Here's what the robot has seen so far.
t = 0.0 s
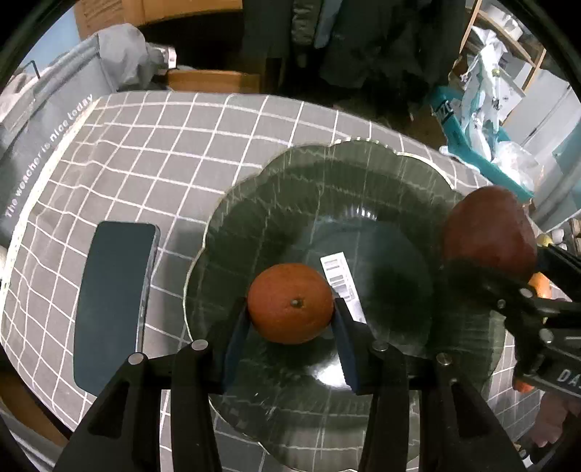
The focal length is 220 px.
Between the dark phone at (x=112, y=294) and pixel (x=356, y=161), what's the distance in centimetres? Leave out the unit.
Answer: 22.8
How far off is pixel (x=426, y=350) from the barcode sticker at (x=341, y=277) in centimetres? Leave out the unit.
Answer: 10.6
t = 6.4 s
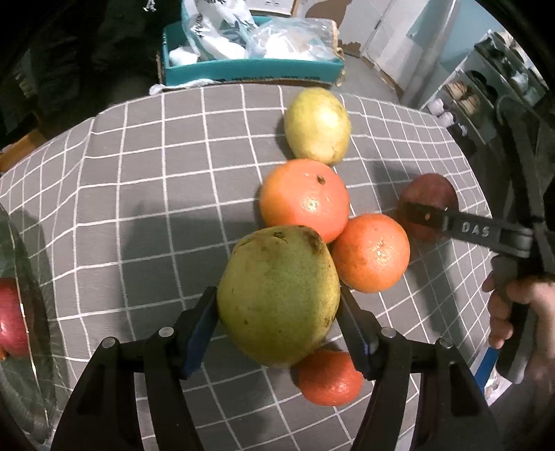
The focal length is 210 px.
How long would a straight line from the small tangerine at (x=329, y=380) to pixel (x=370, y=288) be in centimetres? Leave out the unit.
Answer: 7.1
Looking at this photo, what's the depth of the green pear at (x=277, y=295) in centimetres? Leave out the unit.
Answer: 7.8
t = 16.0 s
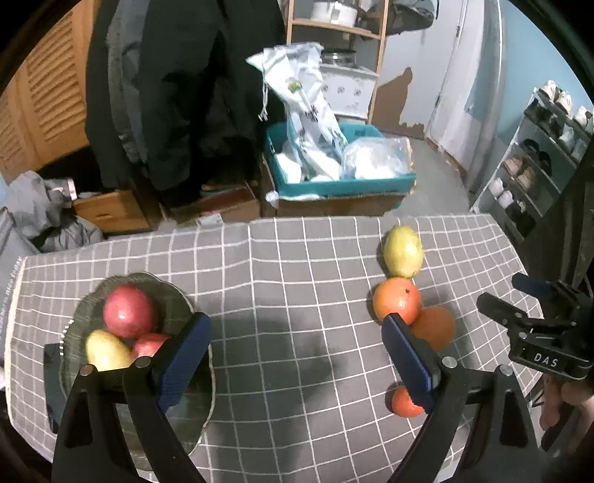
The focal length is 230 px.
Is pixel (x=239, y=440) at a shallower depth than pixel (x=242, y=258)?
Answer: Yep.
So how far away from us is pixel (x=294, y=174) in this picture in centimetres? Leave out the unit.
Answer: 50.8
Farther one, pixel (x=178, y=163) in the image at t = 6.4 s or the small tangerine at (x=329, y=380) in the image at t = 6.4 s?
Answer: pixel (x=178, y=163) in the image at t = 6.4 s
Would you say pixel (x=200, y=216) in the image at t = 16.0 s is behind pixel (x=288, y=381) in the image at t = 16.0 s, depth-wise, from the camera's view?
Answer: Yep.
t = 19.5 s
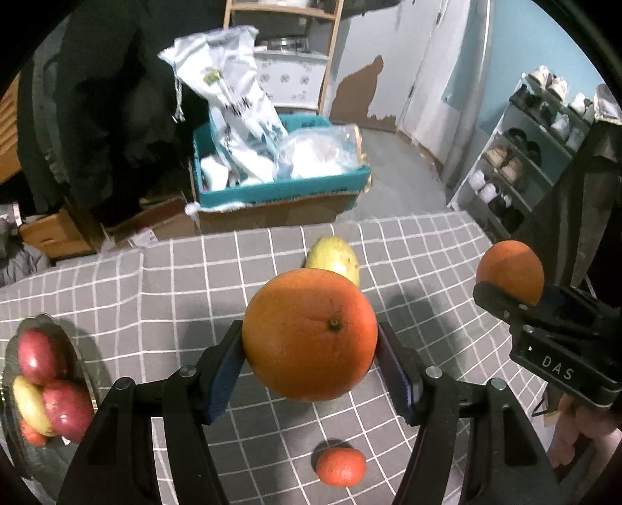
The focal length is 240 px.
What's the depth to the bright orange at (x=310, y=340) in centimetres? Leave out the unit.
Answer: 8.4
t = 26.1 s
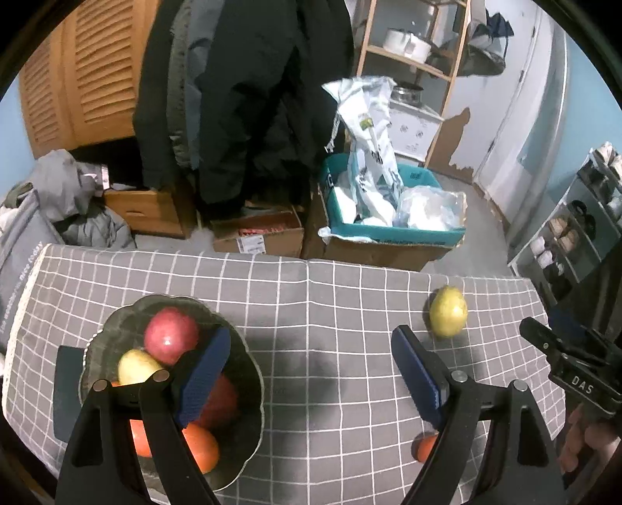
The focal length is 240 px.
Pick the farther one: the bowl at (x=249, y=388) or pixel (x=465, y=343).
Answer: pixel (x=465, y=343)
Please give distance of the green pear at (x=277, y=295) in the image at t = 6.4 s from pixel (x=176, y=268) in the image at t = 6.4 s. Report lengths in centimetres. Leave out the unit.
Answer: 9.1
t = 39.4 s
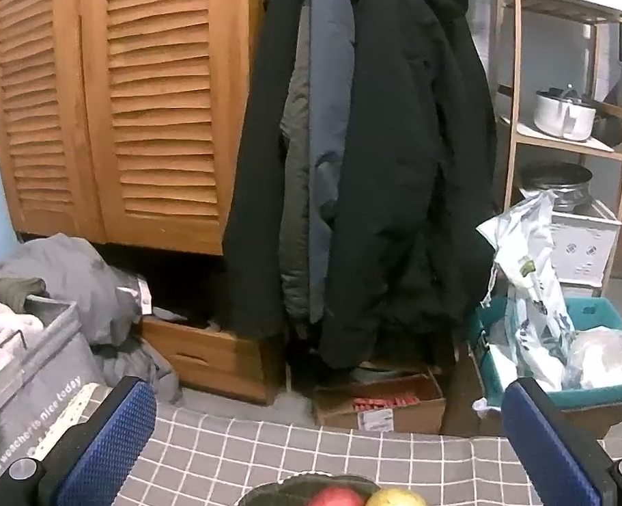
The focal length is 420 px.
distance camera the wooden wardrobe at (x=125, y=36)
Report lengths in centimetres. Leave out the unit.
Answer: 68.5
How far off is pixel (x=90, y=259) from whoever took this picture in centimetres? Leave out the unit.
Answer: 81.2
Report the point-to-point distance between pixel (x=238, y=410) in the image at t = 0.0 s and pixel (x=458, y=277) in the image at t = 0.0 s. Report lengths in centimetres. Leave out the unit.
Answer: 15.9
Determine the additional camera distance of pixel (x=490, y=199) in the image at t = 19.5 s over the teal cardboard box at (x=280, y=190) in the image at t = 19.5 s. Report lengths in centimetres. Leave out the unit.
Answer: 43.7
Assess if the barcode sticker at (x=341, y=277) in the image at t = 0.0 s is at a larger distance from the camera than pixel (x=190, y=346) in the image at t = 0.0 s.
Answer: Yep.
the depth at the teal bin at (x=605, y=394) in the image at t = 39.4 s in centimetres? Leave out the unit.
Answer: 57.0
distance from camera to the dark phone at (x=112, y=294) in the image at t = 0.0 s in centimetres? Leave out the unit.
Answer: 13.6
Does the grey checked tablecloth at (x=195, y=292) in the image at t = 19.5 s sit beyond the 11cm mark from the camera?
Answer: Yep.
